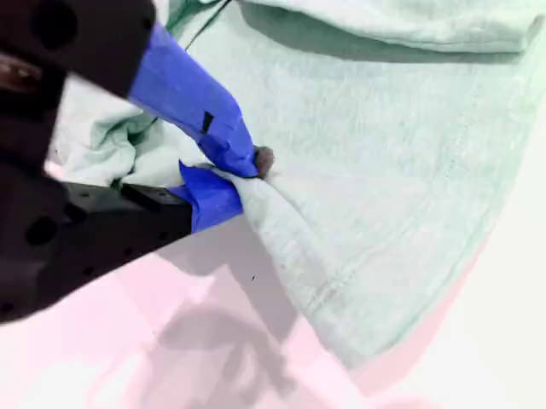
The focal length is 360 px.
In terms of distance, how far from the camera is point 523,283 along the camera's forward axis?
0.12 meters

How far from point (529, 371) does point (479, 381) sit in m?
0.01

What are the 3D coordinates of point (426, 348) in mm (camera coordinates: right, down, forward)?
(46, 58, 129)

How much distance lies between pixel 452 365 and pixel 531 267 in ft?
0.14

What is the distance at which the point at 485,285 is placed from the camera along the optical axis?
128 millimetres

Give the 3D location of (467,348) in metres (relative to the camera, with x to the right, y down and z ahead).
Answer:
(0.058, 0.055, 0.125)

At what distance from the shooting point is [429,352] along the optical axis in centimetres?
12.8

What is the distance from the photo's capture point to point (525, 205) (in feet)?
0.43

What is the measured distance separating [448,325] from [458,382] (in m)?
0.02

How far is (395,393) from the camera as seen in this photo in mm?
128

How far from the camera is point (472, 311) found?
127 millimetres

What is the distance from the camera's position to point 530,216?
0.13 metres

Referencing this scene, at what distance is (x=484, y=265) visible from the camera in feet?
0.43

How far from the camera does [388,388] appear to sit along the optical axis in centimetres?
13.0

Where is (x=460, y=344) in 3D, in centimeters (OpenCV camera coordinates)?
(5.6, 5.5, 12.6)
